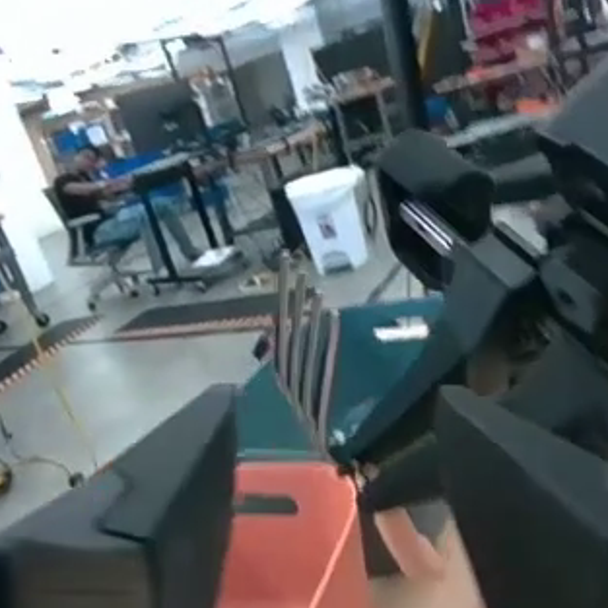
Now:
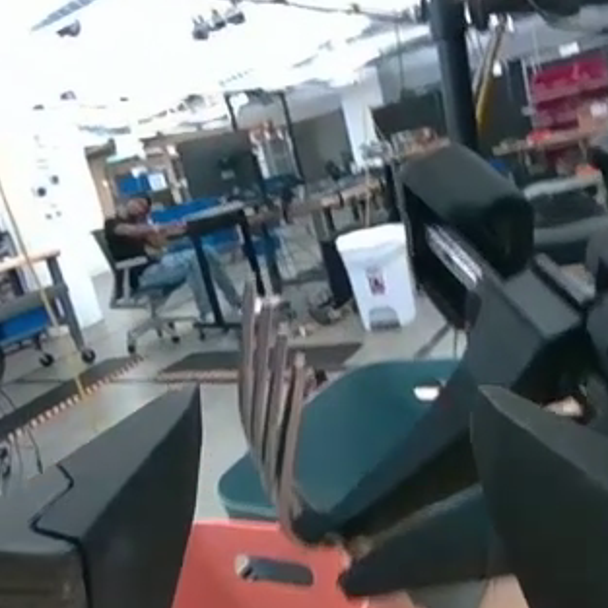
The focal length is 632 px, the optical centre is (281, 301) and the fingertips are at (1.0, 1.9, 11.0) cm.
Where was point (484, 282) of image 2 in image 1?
[455, 248]
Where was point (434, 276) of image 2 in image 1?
[410, 246]
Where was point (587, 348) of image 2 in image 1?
[542, 294]
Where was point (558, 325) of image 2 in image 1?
[518, 277]
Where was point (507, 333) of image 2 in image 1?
[477, 288]
